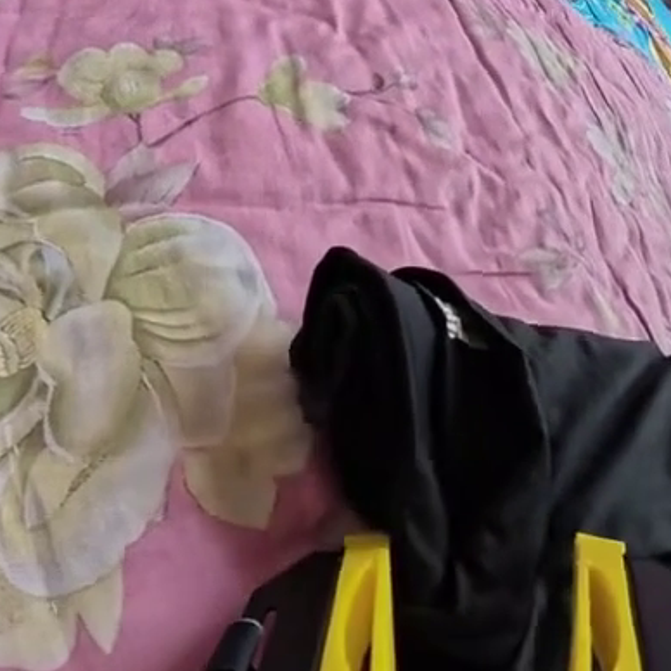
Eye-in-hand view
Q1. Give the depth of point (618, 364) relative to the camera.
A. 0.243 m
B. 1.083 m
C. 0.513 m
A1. A

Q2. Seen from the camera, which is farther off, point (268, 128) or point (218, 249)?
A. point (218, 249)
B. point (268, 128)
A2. B

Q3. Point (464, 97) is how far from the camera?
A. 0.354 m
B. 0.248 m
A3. A

